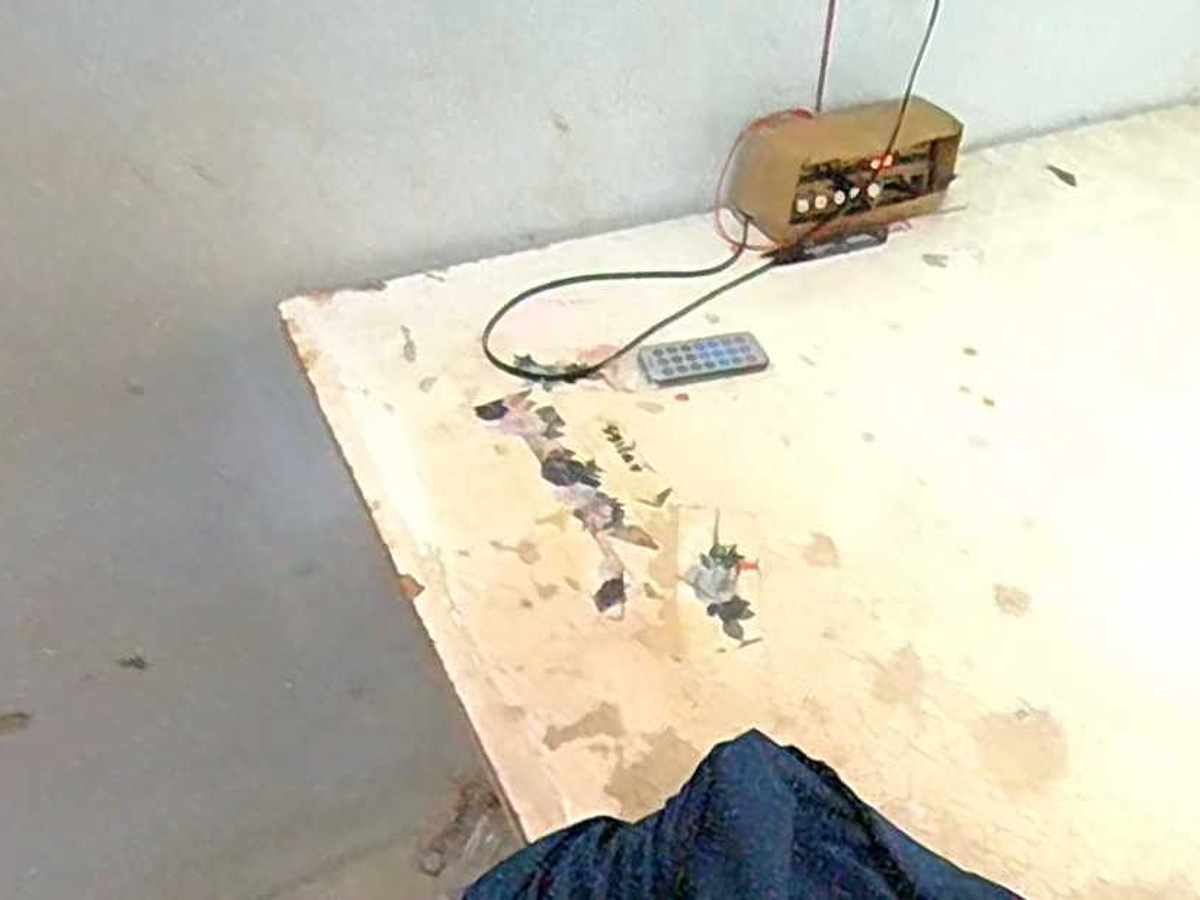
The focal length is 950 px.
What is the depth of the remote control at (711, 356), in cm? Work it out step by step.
Opposite edges: (640, 368), (764, 350)
Actual size parallel to the image plane ≈ 8.7 cm
Size in pixels = √((764 − 640)² + (368 − 350)²) = 125 px
Distance = focal length × actual size ÷ size in pixels = 950 × 8.7 ÷ 125 = 66.1 cm
